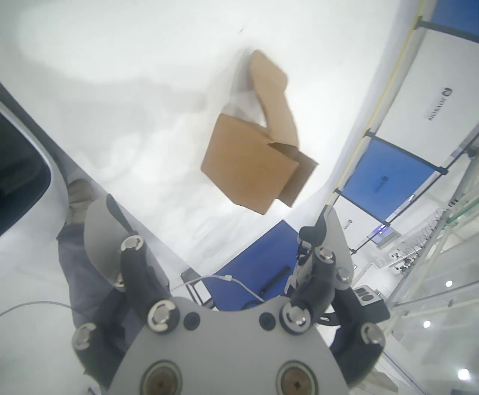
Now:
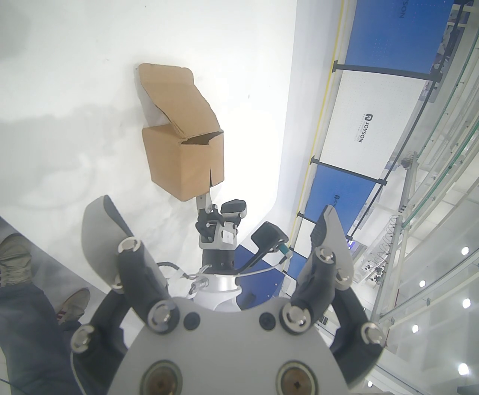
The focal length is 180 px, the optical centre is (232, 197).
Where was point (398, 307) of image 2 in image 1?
[416, 300]
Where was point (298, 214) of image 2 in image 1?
[335, 190]
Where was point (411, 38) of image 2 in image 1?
out of view
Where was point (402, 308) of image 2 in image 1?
[420, 302]
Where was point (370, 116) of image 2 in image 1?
[449, 91]
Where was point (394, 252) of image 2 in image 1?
[429, 246]
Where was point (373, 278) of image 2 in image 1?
[399, 267]
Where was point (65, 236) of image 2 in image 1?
[152, 206]
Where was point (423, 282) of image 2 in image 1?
[450, 282]
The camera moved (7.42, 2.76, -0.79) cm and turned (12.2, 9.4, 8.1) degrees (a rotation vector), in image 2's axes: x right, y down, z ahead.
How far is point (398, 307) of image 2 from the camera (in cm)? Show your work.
Same point in image 1: (416, 300)
Lens distortion: too large to triangulate
Estimated depth ≈ 471.2 cm
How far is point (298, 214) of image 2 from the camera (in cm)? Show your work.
Same point in image 1: (335, 190)
Lens distortion: small
Corrected for the turn = (335, 190) rotated by (-12.2, -9.4, -8.1) degrees = (300, 216)
Disparity in x = 300 - 298 = 2 px, too small to triangulate
Estimated depth ≈ 421.1 cm
